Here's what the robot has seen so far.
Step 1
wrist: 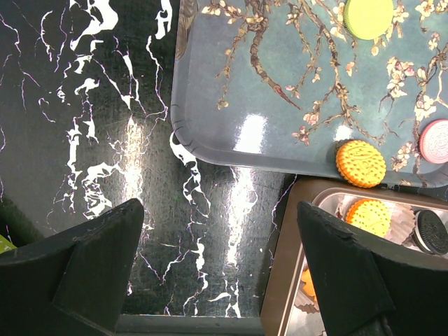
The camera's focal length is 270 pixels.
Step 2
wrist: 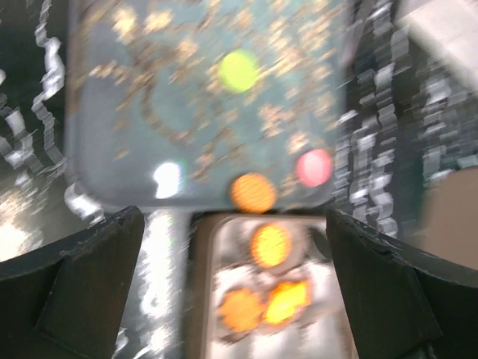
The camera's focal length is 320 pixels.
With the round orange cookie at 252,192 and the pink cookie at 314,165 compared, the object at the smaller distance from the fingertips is the round orange cookie.
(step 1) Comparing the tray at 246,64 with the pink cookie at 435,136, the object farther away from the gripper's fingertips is the pink cookie.
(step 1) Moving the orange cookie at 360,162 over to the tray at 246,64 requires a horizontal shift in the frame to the left.
